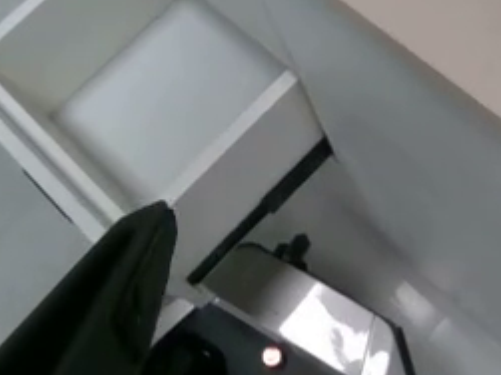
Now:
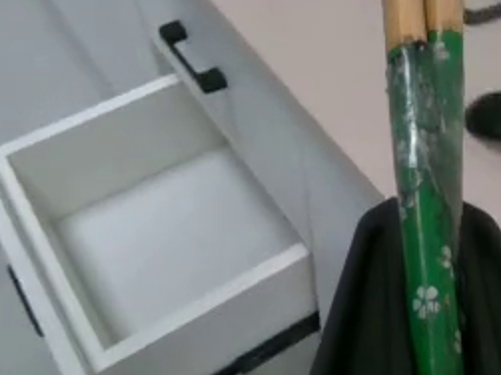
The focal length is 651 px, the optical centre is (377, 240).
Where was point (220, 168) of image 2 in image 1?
[194, 16]
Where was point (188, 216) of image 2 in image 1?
[175, 75]
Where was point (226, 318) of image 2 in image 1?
[238, 163]
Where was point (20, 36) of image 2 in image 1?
out of view
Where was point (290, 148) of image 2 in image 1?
out of view
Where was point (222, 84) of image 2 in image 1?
out of view
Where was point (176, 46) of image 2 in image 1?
out of view
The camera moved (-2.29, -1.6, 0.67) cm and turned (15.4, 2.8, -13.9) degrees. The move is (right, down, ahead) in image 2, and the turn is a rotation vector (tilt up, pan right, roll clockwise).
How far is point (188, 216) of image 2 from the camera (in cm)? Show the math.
Same point in image 1: (175, 75)
Lens distortion: small
Without the rotation = (175, 75) rotated by (-15.4, -2.8, 13.9) degrees = (172, 205)
Parallax in x = 172 - 188 = -16 px
Pixels from centre = 172 - 377 = -205 px
Depth = (focal length * move right - pixels from centre * move ahead) / parallax = (651 * (-2.29) - (-205) * 0.67) / (-16) = (-1490.79 - (-137.35)) / (-16) = -1353.44 / (-16) = 84.6 cm
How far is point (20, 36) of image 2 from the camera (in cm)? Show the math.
Same point in image 1: out of view, so can't triangulate
Depth ≈ 152.1 cm
